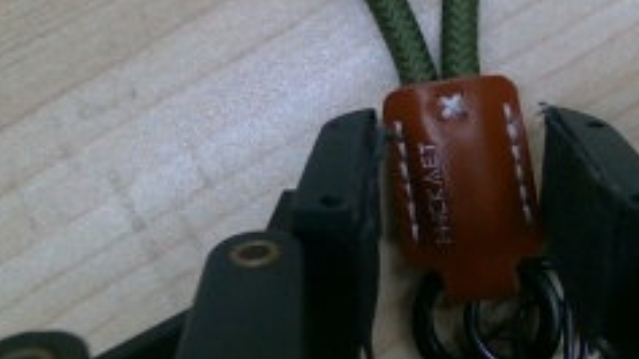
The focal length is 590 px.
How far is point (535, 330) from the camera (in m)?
0.110
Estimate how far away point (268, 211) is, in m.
0.114
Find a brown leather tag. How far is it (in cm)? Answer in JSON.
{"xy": [459, 168], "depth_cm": 8.8}
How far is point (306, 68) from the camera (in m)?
0.114
